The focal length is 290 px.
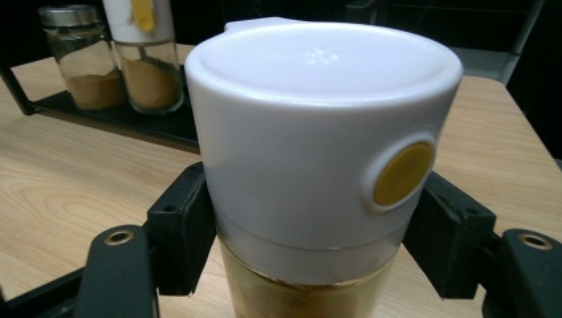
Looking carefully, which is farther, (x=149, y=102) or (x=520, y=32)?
(x=520, y=32)

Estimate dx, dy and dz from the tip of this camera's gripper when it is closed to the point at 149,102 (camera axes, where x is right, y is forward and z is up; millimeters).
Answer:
(-152, 201, 68)

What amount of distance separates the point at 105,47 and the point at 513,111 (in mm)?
499

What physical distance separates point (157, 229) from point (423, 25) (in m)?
1.949

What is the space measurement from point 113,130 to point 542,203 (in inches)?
16.32

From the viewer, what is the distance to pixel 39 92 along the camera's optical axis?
1.385ft

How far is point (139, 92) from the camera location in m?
0.307

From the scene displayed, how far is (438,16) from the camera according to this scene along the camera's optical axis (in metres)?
1.594

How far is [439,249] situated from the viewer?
7.1 centimetres

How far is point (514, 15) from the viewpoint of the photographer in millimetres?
1451

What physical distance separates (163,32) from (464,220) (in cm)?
29.9

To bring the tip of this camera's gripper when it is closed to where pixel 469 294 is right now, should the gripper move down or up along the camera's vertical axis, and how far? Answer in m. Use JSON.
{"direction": "down", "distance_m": 0.027}

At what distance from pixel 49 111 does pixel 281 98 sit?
0.423 metres

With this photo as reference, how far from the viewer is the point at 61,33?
0.292m

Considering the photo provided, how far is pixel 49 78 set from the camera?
0.466 m

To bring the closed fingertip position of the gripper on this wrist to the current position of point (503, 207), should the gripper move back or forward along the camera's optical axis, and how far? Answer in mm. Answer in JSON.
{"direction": "forward", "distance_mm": 110}

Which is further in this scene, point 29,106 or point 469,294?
point 29,106

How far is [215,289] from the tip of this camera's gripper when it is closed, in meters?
0.104

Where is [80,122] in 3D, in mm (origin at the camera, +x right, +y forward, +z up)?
(-237, 339, 43)

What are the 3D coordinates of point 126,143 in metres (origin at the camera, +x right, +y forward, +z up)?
(-0.162, 0.303, 0.016)

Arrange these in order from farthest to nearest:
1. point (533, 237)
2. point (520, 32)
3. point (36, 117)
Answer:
point (520, 32)
point (36, 117)
point (533, 237)

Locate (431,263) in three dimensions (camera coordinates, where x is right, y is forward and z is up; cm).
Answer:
(3.9, 7.4, -2.7)

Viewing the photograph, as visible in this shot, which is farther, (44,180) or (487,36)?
(487,36)

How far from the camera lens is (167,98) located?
317 millimetres

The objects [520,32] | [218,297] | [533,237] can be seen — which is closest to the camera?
[533,237]

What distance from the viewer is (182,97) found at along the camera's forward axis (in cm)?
33.9

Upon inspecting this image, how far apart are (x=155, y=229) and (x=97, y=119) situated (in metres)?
0.320
